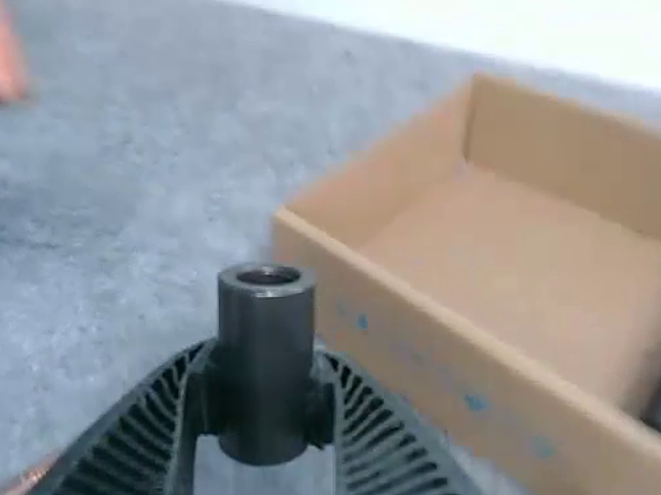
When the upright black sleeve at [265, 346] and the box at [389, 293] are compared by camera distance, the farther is the box.
